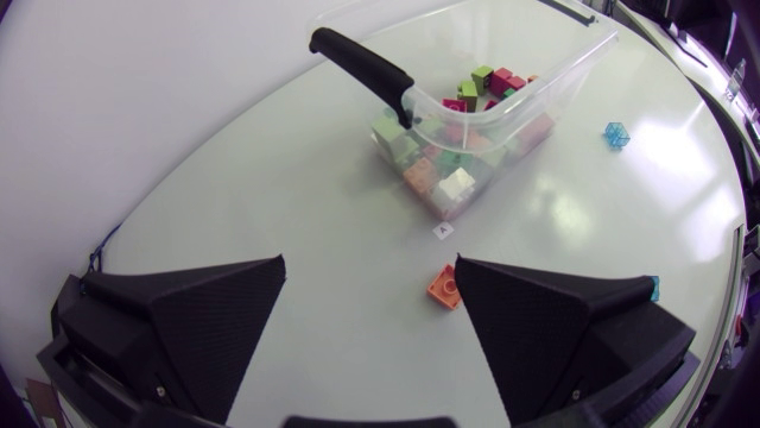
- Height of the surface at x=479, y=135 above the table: 17 centimeters.
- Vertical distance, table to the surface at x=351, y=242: 0 centimeters.
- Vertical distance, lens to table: 27 centimeters.
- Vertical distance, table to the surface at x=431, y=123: 17 centimeters.
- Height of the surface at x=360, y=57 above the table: 18 centimeters.
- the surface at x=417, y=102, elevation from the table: 18 centimeters.
